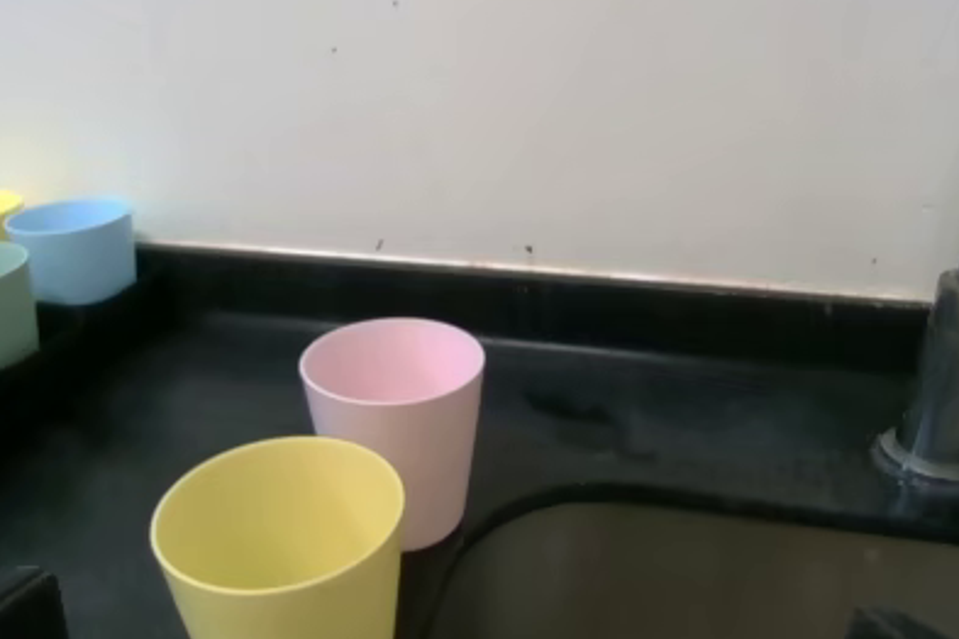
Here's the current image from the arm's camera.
For a narrow frame that holds only half the photo, left or right, which half should go in so the yellow cup at pixel <276, 523> is excluded?
Answer:
right
If you convert top-origin pixel y to y-up coordinates using y' = height - y, which has the larger y', the pink cup at pixel <391, 369> or the yellow cup at pixel <276, 523>?
Answer:
the pink cup
